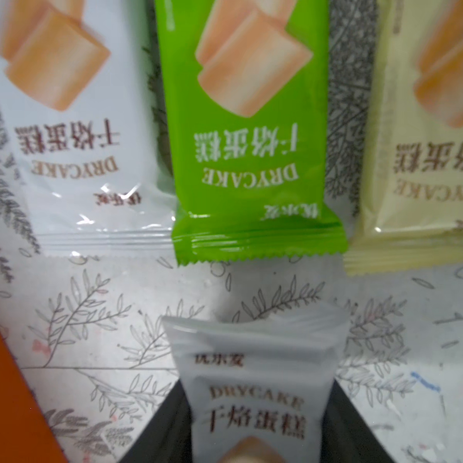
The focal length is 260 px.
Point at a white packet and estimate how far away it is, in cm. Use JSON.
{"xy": [70, 66], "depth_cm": 7.0}
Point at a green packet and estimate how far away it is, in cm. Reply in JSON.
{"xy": [245, 52], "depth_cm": 6.6}
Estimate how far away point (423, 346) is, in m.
0.10
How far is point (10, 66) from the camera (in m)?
0.07
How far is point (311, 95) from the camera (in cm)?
6.7
